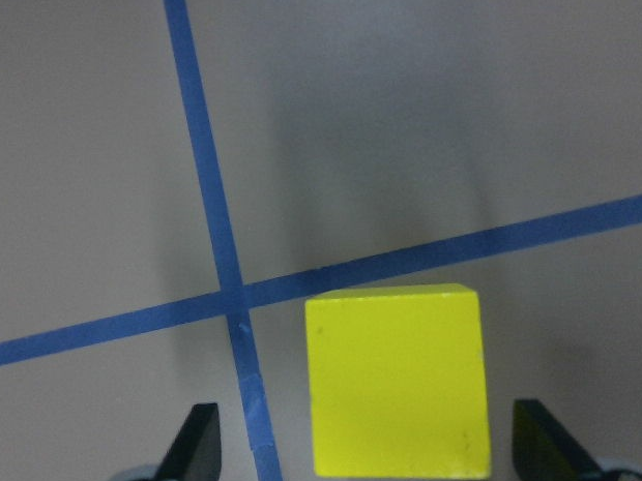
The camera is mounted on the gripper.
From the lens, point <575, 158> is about 18cm away.
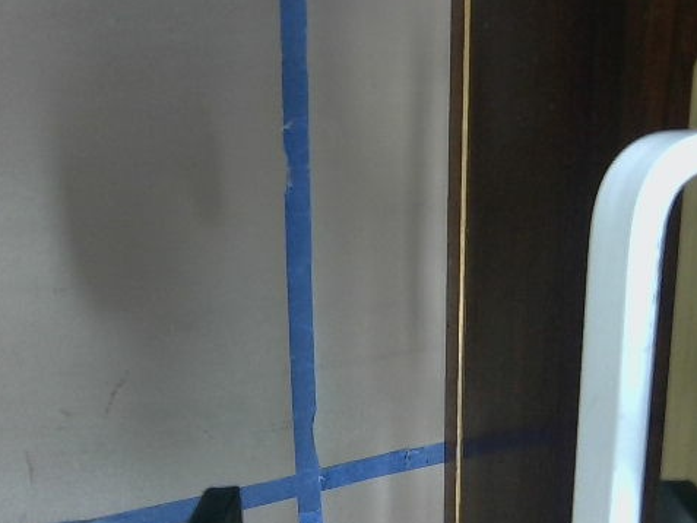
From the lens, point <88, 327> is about 25cm away.
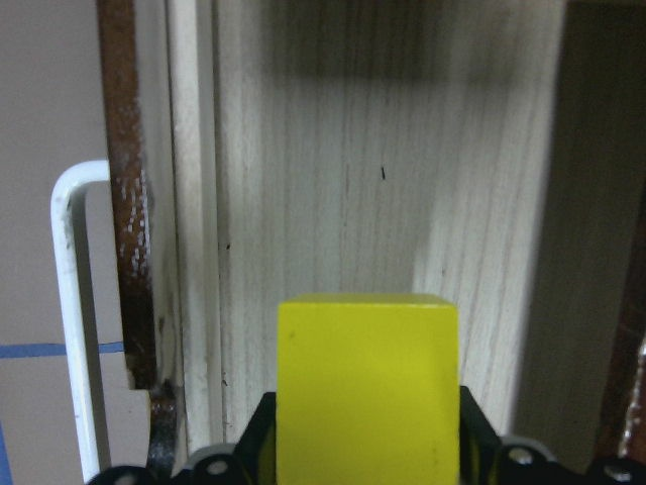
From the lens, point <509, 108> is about 20cm away.
